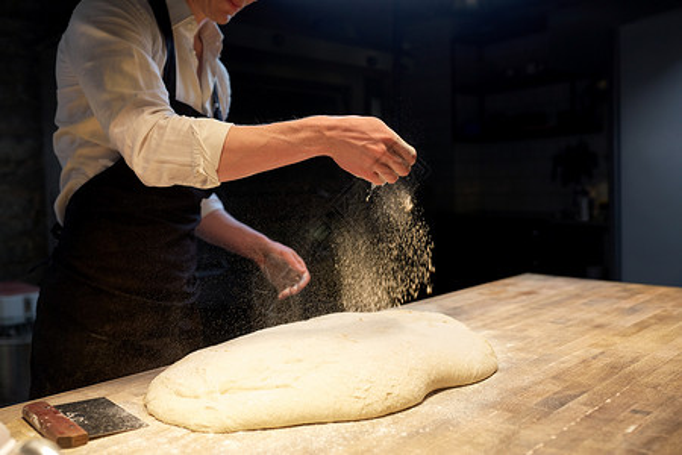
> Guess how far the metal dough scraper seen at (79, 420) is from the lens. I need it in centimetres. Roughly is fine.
113
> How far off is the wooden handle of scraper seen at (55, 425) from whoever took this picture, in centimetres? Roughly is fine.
110
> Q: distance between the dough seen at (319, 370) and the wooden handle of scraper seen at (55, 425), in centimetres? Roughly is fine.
34
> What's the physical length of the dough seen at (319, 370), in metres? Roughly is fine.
0.46
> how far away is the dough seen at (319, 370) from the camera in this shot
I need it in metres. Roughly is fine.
1.20
